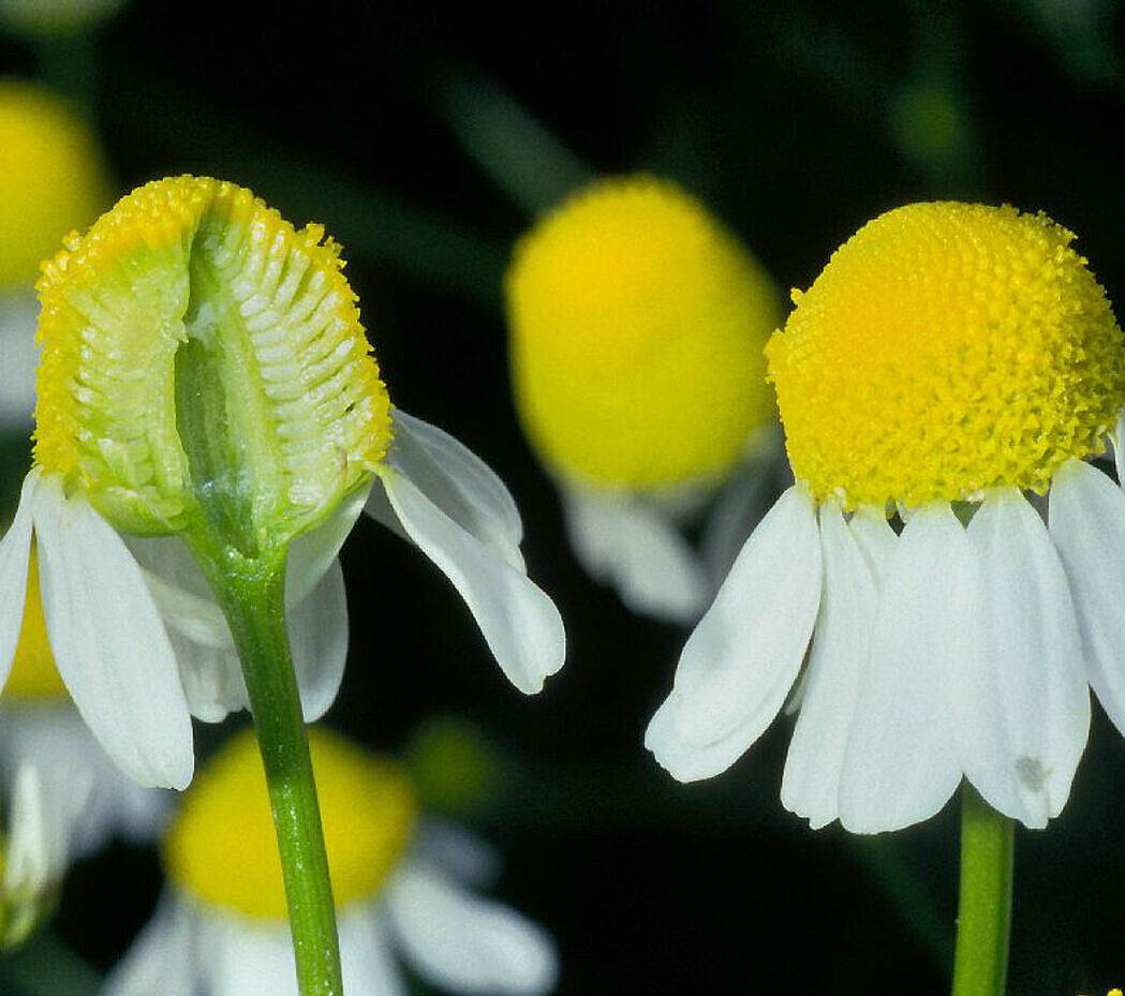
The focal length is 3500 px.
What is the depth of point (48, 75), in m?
0.130
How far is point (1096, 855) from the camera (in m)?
0.104
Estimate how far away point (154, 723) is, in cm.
5.7
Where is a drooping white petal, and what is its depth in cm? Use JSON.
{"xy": [1020, 670], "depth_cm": 6.2}
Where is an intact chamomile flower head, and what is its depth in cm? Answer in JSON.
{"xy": [640, 374], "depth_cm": 10.4}
